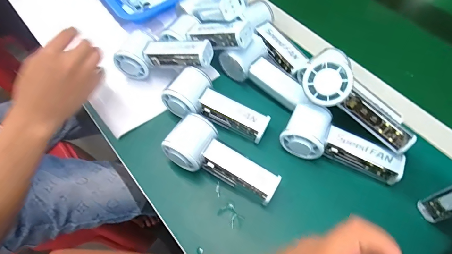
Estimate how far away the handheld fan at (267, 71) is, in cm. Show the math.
Endpoints: (253, 35), (310, 102)
Actual size ≈ 13.7 cm
Size in the image = sqrt((310 - 253)^2 + (102 - 35)^2) = 88 px
Focal length ≈ 290 px
Distance from the camera = focal length * actual size / size in the image = 290 * 13.7 / 88 = 45.1 cm
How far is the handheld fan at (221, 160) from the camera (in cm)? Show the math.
Endpoints: (173, 128), (269, 202)
Actual size ≈ 15.7 cm
Size in the image = sqrt((269 - 173)^2 + (202 - 128)^2) = 121 px
Distance from the camera = focal length * actual size / size in the image = 290 * 15.7 / 121 = 37.6 cm
